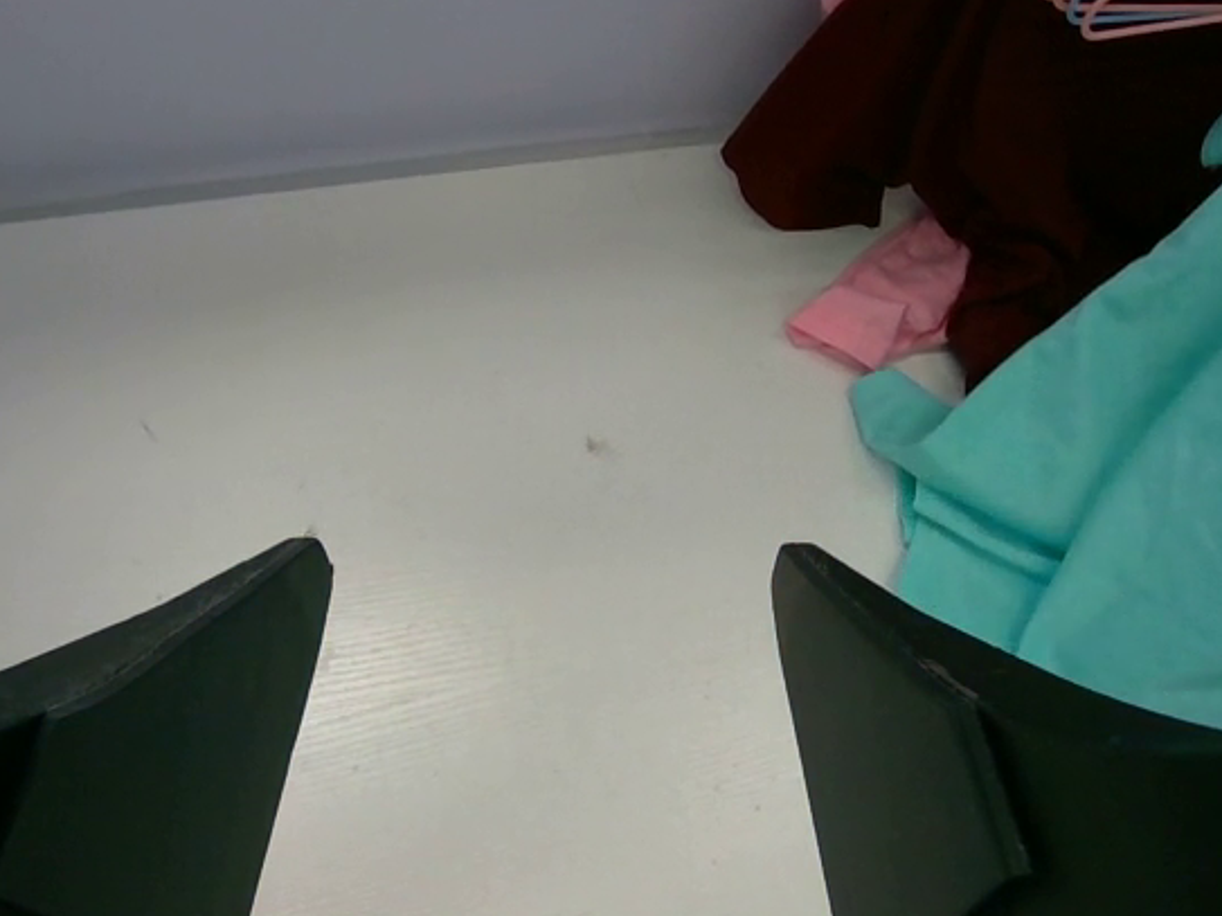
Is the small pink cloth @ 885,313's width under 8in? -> yes
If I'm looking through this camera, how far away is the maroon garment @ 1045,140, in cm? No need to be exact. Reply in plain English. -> Relative to the camera, the maroon garment @ 1045,140 sits at a depth of 61cm.
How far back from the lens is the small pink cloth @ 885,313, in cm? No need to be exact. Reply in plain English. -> The range from the camera to the small pink cloth @ 885,313 is 63cm.
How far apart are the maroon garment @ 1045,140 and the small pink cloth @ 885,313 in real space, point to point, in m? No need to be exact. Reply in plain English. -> The maroon garment @ 1045,140 and the small pink cloth @ 885,313 are 0.16m apart.
